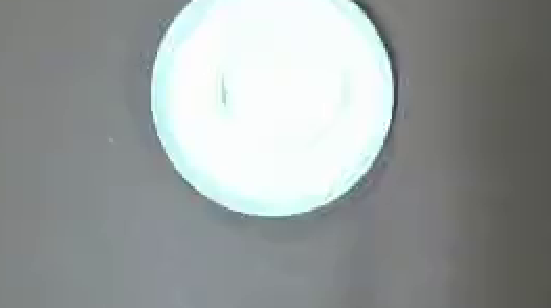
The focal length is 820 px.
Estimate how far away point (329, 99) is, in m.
0.632
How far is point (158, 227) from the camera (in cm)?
65.9
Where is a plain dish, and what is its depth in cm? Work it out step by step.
Location: (273, 95)
Endpoints: (151, 93), (394, 93)
Span in the image = 394 − 151 = 243 px
True span ≈ 18.8 cm
Distance = focal length × true span ÷ span in the image = 820 × 18.8 ÷ 243 = 63.4 cm
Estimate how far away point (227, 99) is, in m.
0.635
